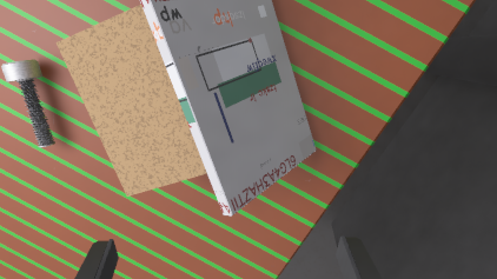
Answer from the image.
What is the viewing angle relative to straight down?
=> 16 deg
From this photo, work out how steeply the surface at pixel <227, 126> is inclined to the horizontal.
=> 55 deg
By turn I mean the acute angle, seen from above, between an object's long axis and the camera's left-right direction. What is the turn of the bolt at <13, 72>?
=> 81 deg
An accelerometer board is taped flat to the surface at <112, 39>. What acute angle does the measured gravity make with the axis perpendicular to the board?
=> 0 deg
